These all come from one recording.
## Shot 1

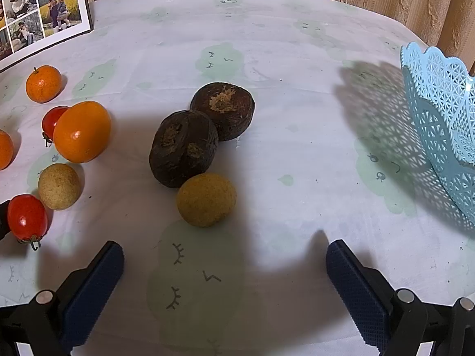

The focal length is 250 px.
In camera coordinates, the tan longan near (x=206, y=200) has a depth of 11.1 centimetres.
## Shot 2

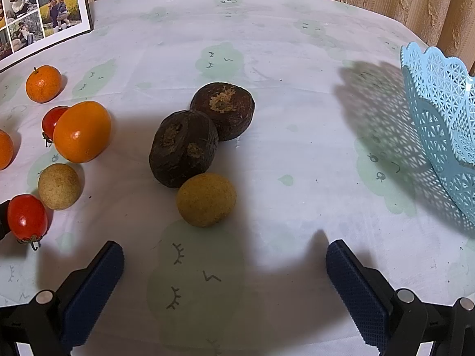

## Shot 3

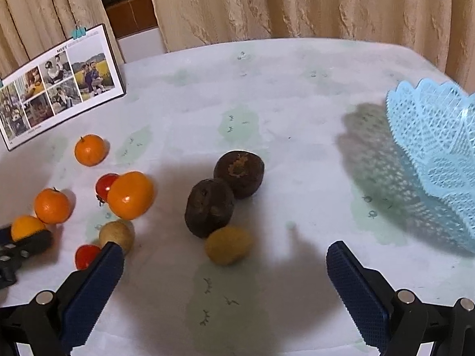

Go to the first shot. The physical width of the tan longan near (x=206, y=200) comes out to 2.8 centimetres.
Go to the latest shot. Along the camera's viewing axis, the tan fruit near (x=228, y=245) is 15.0 centimetres out.
